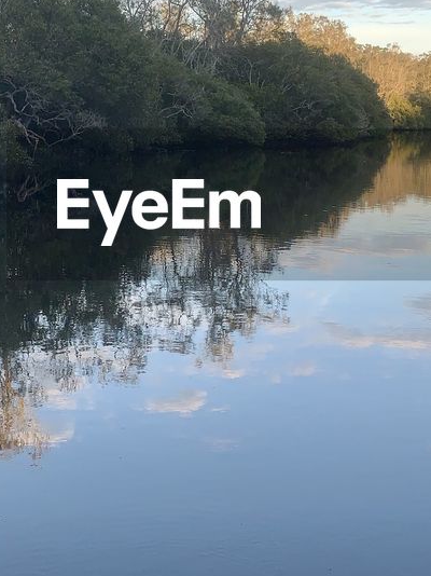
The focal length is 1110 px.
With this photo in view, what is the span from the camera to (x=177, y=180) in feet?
95.9

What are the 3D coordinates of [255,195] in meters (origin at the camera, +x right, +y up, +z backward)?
(0.92, 2.13, -25.41)

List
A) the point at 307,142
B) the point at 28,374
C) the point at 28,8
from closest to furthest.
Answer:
the point at 28,374, the point at 28,8, the point at 307,142

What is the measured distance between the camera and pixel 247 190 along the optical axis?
2665 cm

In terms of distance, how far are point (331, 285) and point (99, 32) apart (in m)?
18.9

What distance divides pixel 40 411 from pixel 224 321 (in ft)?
12.3

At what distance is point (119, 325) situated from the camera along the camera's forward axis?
11065 millimetres

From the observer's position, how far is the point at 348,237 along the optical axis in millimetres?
18306

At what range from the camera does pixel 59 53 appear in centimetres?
2946

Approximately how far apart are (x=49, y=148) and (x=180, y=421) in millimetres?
23001

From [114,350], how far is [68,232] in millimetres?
9690

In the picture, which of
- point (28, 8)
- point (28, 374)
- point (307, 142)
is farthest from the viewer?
point (307, 142)

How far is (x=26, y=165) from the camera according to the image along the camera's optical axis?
2883 cm

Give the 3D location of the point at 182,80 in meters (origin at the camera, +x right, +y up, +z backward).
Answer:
(-1.21, 7.62, -40.15)

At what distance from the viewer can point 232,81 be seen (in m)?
52.2

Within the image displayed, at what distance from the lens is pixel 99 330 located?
10.8 meters

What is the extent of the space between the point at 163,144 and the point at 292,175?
34.9ft

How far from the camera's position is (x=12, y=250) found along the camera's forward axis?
54.3 feet

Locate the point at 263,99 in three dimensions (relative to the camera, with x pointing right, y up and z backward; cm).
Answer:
(225, 884, -5158)

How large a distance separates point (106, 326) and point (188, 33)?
39857 mm

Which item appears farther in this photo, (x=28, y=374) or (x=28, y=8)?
(x=28, y=8)

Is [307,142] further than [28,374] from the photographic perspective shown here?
Yes
